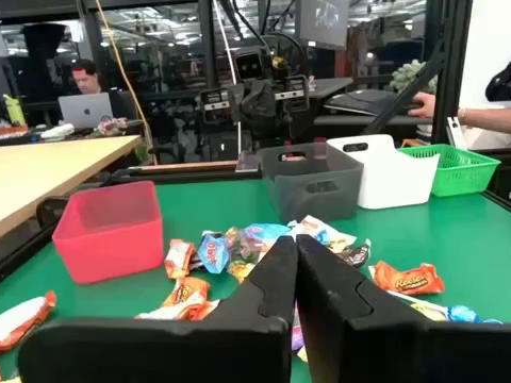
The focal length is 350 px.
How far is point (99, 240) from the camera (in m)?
0.402
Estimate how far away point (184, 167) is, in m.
0.849
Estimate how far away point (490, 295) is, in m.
0.349
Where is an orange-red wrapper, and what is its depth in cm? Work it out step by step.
Pixel: (417, 281)
Opposite edges: (374, 276), (441, 280)
Size in pixels = √((441 - 374)² + (280 - 276)²) = 67 px
Actual size ≈ 6.7 cm
Depth = focal length · actual size / size in pixels = 350 · 6.7 / 67 = 35.0 cm
